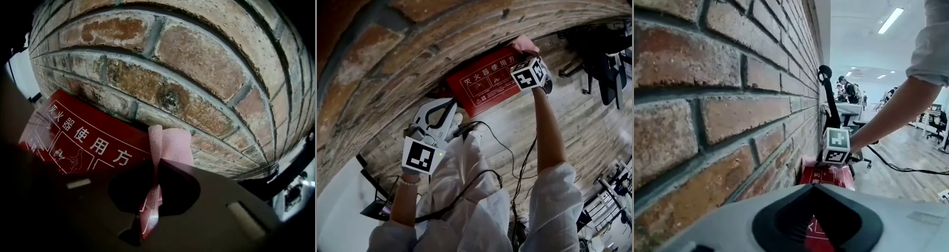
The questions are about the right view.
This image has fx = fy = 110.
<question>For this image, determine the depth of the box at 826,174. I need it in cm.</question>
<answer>36.4</answer>
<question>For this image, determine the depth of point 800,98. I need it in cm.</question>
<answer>43.2</answer>
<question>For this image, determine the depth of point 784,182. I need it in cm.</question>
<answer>26.7</answer>
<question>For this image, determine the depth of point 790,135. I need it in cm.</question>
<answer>32.2</answer>
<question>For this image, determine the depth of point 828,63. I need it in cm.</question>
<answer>163.6</answer>
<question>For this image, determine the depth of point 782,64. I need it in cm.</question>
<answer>25.4</answer>
